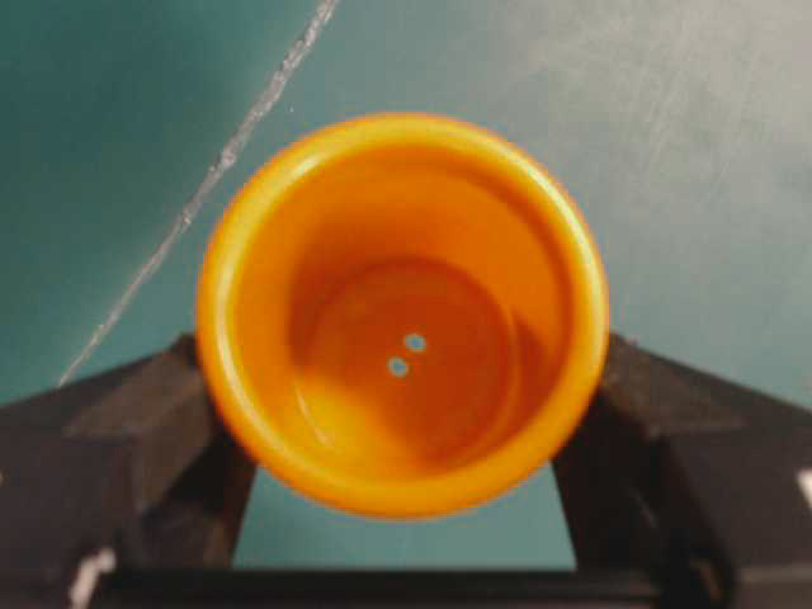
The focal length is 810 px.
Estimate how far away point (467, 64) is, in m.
0.29
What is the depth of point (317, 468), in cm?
10.5
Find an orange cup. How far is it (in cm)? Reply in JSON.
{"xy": [402, 312], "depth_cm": 15.9}
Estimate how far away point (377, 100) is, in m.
0.29
